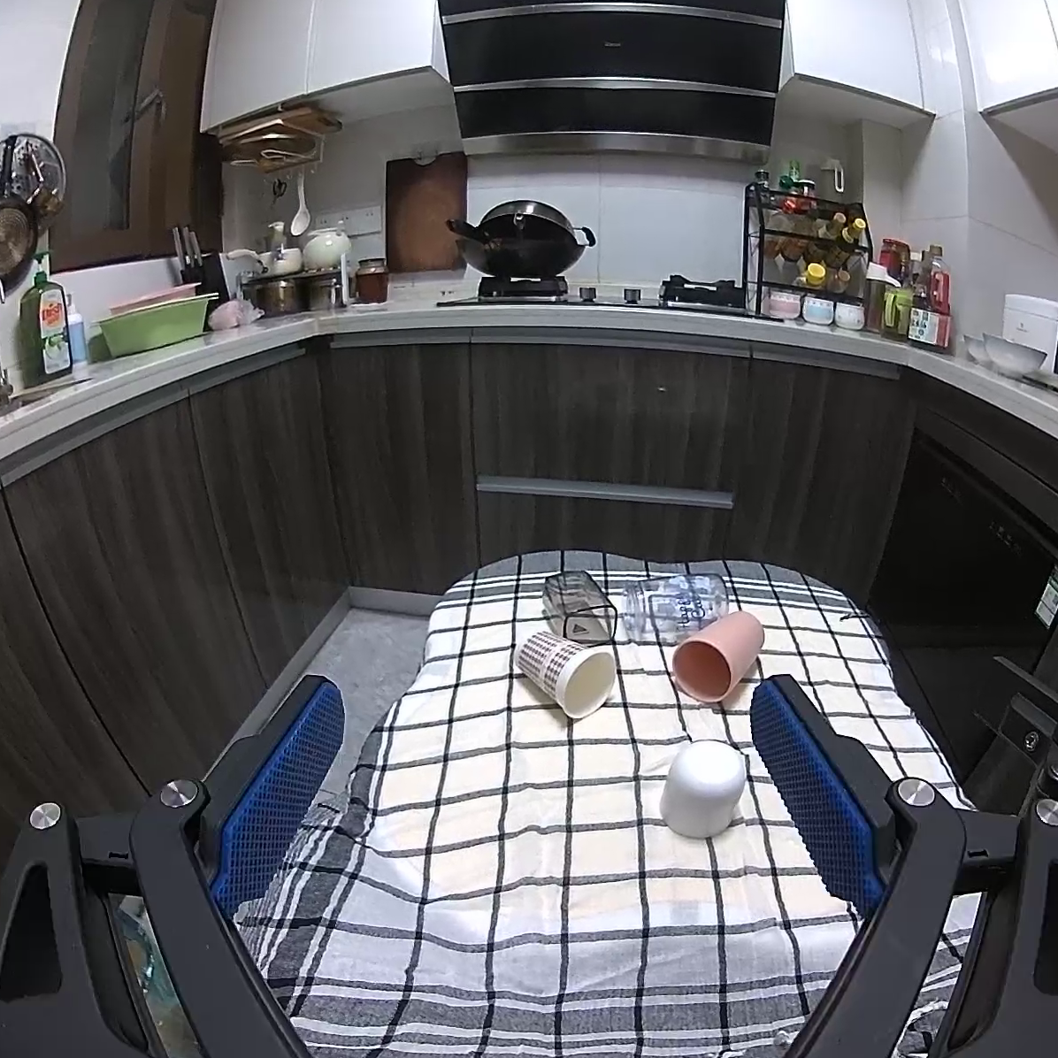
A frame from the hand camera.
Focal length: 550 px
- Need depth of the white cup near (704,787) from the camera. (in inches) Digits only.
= 14.8
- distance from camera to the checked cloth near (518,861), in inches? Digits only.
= 14.8
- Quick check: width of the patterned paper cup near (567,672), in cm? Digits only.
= 6.3
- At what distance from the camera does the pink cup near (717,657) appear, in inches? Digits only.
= 22.3
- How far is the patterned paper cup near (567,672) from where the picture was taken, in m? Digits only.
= 0.505
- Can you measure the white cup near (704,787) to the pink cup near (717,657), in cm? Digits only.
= 21.0
